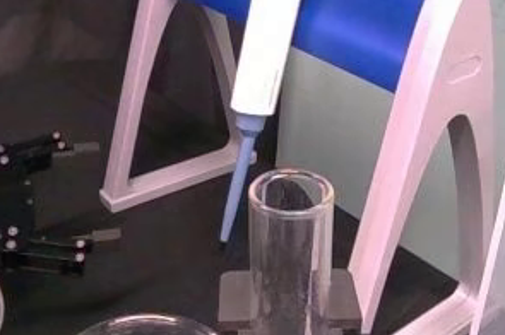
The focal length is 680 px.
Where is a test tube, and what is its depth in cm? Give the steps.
Position in the image: (291, 202)
Opposite edges: (252, 299), (327, 299)
Apparent span = 327 - 252 = 75 px
True span: about 1.6 cm
Distance = focal length * true span / apparent span = 680 * 1.6 / 75 = 14.5 cm
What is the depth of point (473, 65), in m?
0.370
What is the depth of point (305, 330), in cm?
14.0
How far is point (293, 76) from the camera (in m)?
1.087
